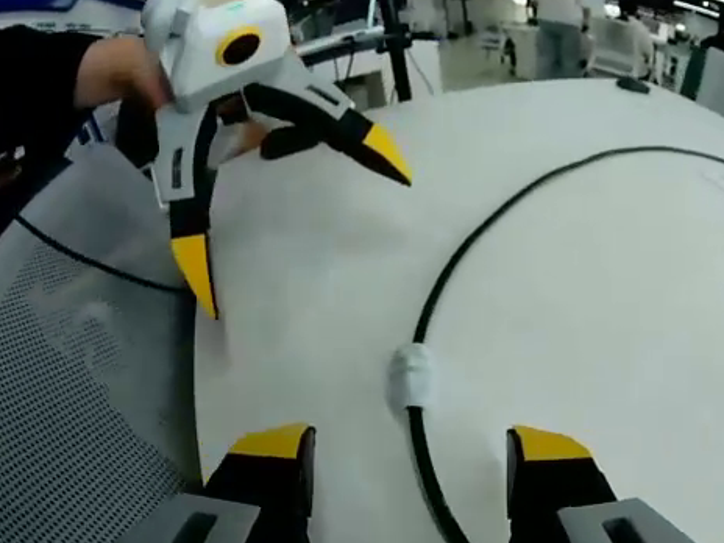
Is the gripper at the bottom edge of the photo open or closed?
The gripper at the bottom edge is open.
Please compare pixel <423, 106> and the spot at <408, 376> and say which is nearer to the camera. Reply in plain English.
The spot at <408, 376> is closest.
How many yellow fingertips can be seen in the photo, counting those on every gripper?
There are four yellow fingertips in view.
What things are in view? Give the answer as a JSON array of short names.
["white table", "black cable", "white fitting on the cable", "handheld gripper with yellow tips", "gripper fingers at the bottom edge", "person's arm", "grey mesh chair"]
